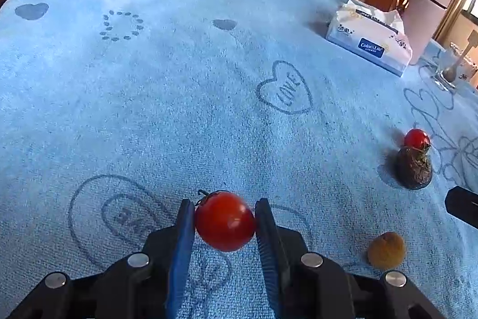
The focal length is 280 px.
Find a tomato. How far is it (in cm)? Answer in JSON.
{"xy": [225, 221], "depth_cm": 11.2}
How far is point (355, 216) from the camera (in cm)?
17.7
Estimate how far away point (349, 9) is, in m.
0.347
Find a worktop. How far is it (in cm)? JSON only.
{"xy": [137, 91], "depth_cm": 21.8}
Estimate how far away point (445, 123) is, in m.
0.292
